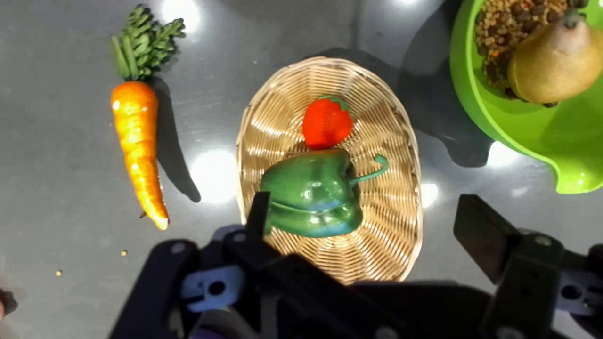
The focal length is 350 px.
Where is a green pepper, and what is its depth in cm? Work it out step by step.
Pixel: (311, 193)
Endpoints: (322, 150), (328, 237)
Span in pixels = √((328 − 322)² + (237 − 150)²) = 87 px
True span ≈ 7.0 cm
Depth = focal length × true span ÷ span in pixels = 350 × 7.0 ÷ 87 = 28.2 cm
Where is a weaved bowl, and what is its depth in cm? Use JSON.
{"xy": [386, 212], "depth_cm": 33.8}
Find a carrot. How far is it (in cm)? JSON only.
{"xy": [136, 127], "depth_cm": 31.1}
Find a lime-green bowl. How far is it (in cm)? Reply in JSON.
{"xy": [527, 127], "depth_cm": 32.2}
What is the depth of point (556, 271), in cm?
9.3
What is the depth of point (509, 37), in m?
0.310
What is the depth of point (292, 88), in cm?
30.4
